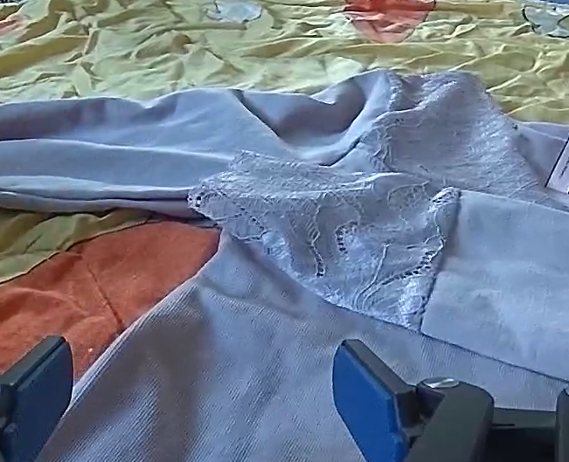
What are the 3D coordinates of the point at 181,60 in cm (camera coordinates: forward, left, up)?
(47.3, 7.6, 12.8)

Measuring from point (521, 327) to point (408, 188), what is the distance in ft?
0.29

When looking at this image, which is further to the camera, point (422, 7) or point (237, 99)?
point (422, 7)

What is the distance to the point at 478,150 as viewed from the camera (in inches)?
12.92

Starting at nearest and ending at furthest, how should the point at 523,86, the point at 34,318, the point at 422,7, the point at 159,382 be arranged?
1. the point at 159,382
2. the point at 34,318
3. the point at 523,86
4. the point at 422,7

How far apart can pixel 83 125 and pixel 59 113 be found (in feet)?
0.05

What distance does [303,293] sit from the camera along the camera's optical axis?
23.1 centimetres

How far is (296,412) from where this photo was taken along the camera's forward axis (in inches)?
7.56

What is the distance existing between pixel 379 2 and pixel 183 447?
527mm

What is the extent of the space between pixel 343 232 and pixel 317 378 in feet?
0.23

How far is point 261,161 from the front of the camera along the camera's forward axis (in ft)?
0.95

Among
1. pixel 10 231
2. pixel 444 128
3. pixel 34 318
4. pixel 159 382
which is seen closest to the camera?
pixel 159 382

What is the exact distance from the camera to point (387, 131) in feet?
1.07

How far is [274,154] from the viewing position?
0.31 meters

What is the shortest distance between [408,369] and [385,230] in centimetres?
6.9

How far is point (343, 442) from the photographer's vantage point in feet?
0.60

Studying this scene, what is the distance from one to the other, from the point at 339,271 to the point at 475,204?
0.239 feet

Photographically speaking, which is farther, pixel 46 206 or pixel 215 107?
pixel 215 107

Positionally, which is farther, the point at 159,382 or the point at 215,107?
the point at 215,107

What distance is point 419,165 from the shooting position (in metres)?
0.31

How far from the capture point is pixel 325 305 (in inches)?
8.97

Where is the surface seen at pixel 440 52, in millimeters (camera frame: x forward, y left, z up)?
(487, -124, 137)

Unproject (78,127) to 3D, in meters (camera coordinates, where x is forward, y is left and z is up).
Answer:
(0.362, 0.119, 0.060)
